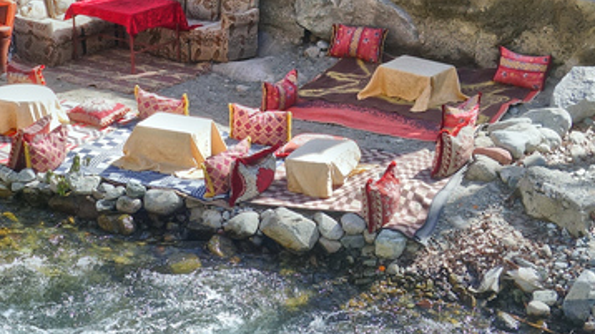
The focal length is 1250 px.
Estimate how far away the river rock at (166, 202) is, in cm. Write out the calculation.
Edge pixels: (142, 202), (184, 202)
Real size ≈ 36.7 cm
Size in pixels = 184 − 142 = 42 px
Depth = focal length × real size ÷ size in pixels = 1250 × 36.7 ÷ 42 = 1092.3 cm
